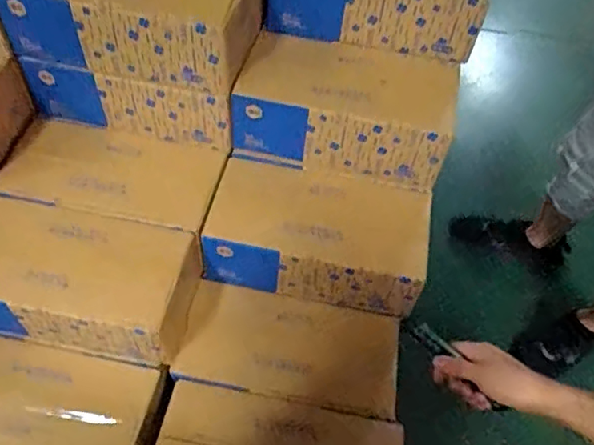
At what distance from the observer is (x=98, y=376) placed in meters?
0.801

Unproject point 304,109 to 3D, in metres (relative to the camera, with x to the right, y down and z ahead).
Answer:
(0.011, -0.162, 0.800)

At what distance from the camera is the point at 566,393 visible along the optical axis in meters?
0.635

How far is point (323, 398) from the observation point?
0.777 meters

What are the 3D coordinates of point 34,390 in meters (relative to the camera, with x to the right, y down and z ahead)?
(-0.368, 0.236, 0.784)

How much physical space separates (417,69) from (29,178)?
624 mm

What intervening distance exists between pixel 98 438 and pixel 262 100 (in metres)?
0.523

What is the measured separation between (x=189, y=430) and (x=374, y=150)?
480 mm

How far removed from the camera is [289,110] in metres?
0.808

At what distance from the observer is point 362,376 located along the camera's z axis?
2.577 feet

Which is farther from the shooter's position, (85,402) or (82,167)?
(82,167)

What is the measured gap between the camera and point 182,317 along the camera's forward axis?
85.9 cm

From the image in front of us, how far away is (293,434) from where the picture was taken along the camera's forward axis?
29.82 inches

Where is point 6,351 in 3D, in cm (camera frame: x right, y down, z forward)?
(-41.6, 18.5, 80.1)

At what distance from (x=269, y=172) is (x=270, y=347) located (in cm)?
26.9

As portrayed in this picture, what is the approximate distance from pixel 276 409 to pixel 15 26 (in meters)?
0.639

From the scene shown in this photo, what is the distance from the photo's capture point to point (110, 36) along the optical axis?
0.769 meters

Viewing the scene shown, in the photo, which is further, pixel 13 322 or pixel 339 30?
pixel 339 30

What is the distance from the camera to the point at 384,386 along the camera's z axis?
787 mm

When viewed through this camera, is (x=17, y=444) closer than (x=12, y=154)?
Yes

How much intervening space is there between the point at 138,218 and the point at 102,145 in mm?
147
